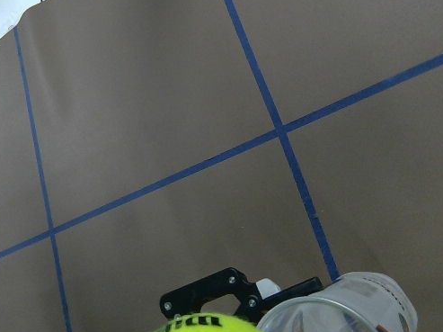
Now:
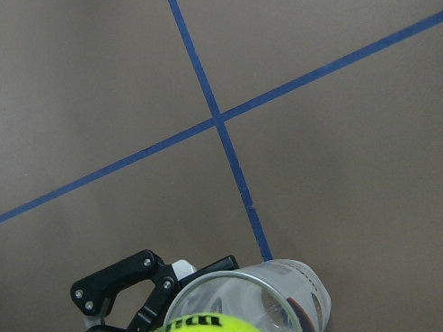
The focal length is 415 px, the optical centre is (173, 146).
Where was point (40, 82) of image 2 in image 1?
[111, 95]
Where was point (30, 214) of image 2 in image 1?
[104, 217]
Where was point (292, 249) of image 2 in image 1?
[356, 257]
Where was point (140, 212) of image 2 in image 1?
[207, 218]
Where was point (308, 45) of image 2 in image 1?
[371, 58]
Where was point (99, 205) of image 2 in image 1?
[168, 210]
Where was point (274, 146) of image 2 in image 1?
[337, 157]
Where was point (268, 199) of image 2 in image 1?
[331, 208]
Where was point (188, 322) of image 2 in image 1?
on the gripper
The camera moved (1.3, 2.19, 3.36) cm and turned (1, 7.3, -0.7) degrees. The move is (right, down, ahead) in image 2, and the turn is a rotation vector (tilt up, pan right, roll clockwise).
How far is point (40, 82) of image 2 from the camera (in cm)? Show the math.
In image 1: (111, 95)
Lens distortion: small
Corrected for the turn = (111, 95) rotated by (-1, -7.3, 0.7) degrees = (56, 100)
Parallax in y = 100 − 82 = 18 px
Pixels from centre = 100 − 146 = -46 px
Depth = (focal length × move down − pixels from centre × move ahead) ÷ parallax = (415 × 2.19 − (-46) × 3.36) ÷ 18 = (908.85 − (-154.56)) ÷ 18 = 1063.41 ÷ 18 = 59.1 cm
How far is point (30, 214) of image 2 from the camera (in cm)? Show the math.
In image 1: (104, 217)
Lens distortion: small
Corrected for the turn = (104, 217) rotated by (-1, -7.3, 0.7) degrees = (47, 226)
Parallax in x = 47 − 30 = 17 px
Pixels from centre = 47 − 173 = -126 px
Depth = (focal length × move right − pixels from centre × move ahead) ÷ parallax = (415 × 1.3 − (-126) × 3.36) ÷ 17 = (539.5 − (-423.36)) ÷ 17 = 962.86 ÷ 17 = 56.6 cm
